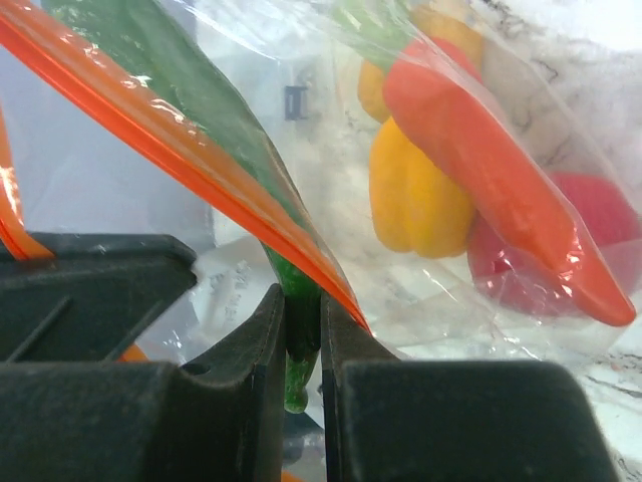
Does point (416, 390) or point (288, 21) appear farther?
point (288, 21)

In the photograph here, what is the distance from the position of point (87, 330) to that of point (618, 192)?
0.251 metres

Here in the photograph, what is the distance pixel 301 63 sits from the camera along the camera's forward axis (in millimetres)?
350

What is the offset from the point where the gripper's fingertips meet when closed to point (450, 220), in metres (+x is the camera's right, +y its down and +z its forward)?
(0.075, -0.032, 0.064)

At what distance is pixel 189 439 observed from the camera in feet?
0.145

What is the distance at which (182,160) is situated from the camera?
98mm

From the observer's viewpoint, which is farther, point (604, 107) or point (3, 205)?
point (604, 107)

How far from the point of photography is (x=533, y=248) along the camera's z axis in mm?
168

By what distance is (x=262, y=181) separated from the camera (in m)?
0.115

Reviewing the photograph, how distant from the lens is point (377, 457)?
0.030 m

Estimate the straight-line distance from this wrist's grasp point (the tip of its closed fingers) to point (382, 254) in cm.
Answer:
19.9

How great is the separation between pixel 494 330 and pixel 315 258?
0.212m

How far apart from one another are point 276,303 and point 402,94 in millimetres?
122

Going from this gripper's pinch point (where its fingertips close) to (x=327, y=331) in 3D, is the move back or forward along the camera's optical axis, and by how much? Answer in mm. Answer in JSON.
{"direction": "back", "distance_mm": 52}

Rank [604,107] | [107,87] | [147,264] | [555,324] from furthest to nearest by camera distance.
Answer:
[555,324], [604,107], [147,264], [107,87]

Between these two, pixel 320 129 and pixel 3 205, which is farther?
pixel 320 129

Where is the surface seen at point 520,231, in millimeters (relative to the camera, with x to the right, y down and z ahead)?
(85, -5, 169)

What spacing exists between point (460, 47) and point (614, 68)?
0.084 metres

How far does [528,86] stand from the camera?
227 mm

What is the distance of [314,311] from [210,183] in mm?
53

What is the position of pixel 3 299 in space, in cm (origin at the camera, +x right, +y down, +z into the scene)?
(-9.0, 1.6, 10.9)

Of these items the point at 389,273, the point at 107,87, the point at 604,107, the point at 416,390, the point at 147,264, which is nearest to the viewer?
the point at 416,390

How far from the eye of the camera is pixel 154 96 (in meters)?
0.101

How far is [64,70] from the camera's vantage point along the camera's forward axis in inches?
3.35

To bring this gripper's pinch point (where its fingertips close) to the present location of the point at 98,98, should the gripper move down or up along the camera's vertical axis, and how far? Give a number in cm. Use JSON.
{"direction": "up", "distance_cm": 5.2}

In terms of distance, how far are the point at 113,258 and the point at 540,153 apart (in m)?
0.230

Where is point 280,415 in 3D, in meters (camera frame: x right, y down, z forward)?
(-0.011, 0.043, 0.099)
